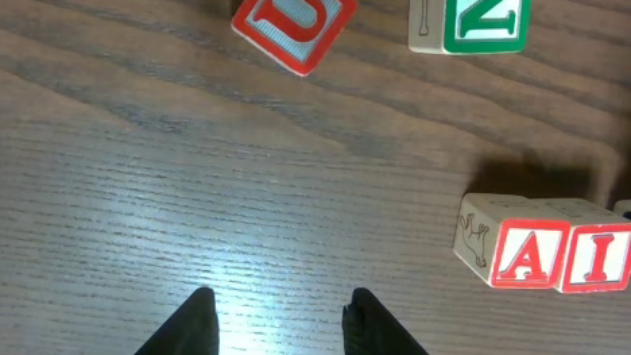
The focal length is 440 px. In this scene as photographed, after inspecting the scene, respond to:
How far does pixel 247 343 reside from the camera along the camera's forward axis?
0.202 m

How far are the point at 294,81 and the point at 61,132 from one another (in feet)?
0.303

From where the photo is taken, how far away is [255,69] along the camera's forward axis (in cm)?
16.7

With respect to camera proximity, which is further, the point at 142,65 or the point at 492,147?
the point at 492,147

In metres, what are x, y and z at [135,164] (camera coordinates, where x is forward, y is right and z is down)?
(0.169, -0.072, -0.005)

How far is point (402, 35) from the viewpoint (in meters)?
0.173

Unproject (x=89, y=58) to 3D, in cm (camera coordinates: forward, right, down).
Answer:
(15.4, -8.4, -4.4)

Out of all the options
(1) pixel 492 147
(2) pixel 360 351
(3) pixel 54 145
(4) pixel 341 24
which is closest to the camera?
(2) pixel 360 351

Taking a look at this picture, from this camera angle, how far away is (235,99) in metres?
0.168

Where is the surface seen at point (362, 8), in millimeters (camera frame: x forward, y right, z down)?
(167, 18, -65)

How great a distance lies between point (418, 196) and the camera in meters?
0.196

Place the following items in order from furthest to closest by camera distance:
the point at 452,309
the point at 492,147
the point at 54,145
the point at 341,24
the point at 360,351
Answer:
the point at 452,309 → the point at 492,147 → the point at 54,145 → the point at 341,24 → the point at 360,351

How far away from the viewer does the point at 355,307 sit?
0.087m

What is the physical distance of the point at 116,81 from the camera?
0.519ft

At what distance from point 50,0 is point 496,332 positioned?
0.799 feet

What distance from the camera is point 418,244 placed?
0.203 meters

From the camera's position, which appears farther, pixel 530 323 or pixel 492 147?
pixel 530 323

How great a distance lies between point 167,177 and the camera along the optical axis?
0.566 ft

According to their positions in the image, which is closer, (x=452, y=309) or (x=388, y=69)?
(x=388, y=69)

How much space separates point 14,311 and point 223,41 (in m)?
0.144

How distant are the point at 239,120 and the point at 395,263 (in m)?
0.096

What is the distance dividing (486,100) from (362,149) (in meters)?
0.056
